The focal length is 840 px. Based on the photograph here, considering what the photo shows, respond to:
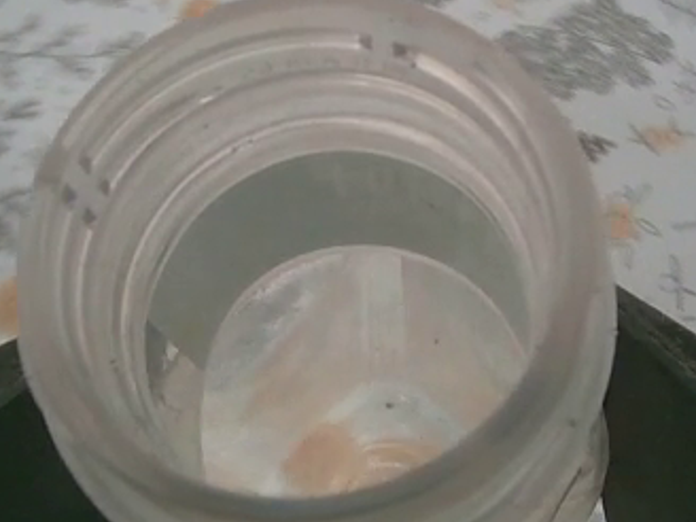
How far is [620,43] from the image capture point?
1.164 ft

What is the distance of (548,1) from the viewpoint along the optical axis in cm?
37.1

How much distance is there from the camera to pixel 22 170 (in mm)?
389

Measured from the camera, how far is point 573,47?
0.359 m

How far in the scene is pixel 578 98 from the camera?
349 millimetres

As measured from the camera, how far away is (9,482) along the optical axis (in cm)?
9.0

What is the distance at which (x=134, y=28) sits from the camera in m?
0.409

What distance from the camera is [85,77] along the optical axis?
40.4 cm

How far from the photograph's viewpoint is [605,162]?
0.336 metres
